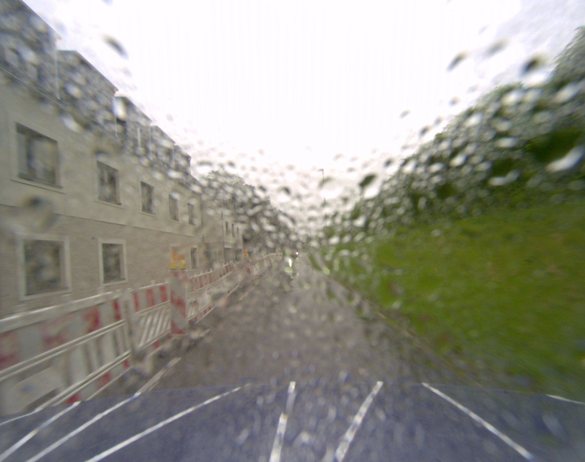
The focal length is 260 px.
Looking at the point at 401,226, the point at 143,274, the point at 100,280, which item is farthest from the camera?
the point at 401,226

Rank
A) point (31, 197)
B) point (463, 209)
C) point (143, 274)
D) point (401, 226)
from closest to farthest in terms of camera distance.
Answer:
point (31, 197) → point (463, 209) → point (143, 274) → point (401, 226)

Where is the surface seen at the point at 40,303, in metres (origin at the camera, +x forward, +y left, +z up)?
(6.52, 6.44, -1.88)

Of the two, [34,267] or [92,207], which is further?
[92,207]

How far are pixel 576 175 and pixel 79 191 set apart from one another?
13.1m

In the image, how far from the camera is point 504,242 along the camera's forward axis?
534cm

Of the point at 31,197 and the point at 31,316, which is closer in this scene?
the point at 31,316

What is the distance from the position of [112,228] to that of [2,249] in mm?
3645

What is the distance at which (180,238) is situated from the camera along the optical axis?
14.9 metres

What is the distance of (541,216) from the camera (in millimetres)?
5835

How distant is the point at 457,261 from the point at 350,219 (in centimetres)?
2142

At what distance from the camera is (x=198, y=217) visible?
1808cm

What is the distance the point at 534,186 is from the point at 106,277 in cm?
1343

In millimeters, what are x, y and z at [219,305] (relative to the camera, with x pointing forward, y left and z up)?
(7137, 2043, -2121)

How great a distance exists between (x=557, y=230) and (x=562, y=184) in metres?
2.64

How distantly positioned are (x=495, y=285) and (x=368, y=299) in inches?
127

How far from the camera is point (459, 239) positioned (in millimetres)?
7159

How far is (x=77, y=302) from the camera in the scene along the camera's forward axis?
24.8ft

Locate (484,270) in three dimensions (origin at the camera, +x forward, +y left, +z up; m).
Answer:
(5.16, -3.89, -0.81)

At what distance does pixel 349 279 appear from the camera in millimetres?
10626

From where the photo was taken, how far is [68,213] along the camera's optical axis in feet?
25.3

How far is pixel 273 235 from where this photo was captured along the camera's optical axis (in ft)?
167

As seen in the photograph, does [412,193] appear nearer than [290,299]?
No
